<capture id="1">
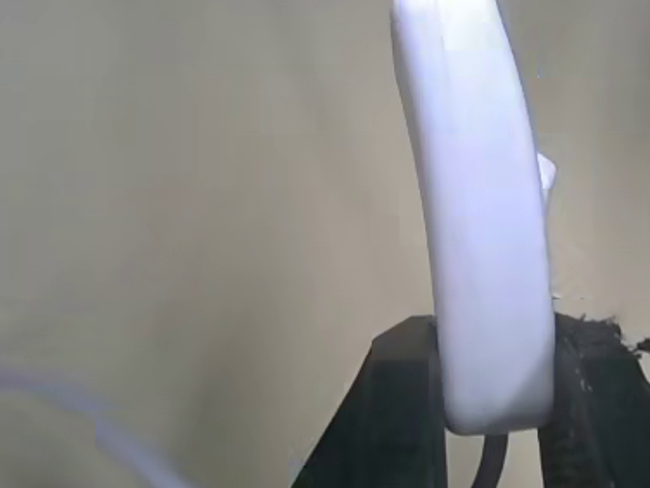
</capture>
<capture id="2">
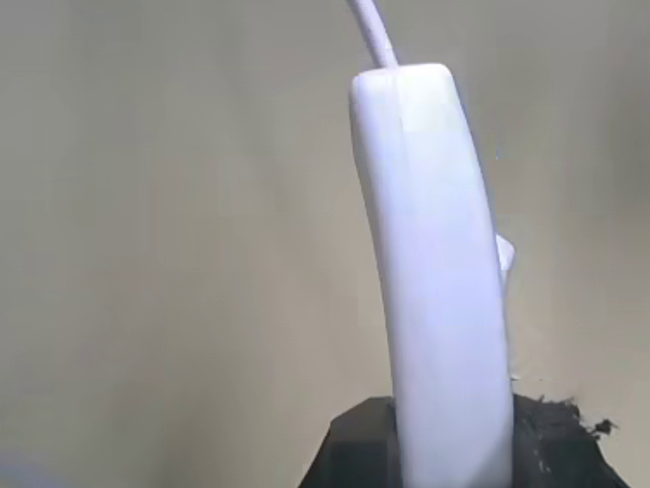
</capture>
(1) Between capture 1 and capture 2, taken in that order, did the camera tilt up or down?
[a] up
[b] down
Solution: a
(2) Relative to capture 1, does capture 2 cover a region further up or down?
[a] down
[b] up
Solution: b
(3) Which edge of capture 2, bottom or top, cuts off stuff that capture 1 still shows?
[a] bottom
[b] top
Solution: a
